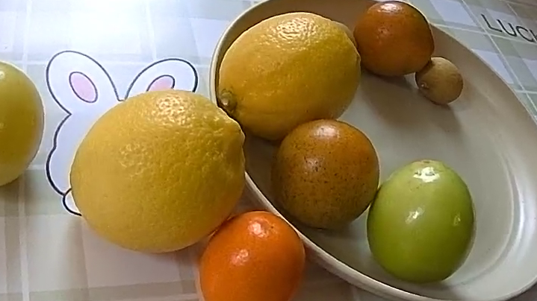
Query: Does the lemon measure wider than 0.03 m? True or false?
Result: True
Query: Which side of the image should the lemon move toward to become horizontally centred?
Result: Right
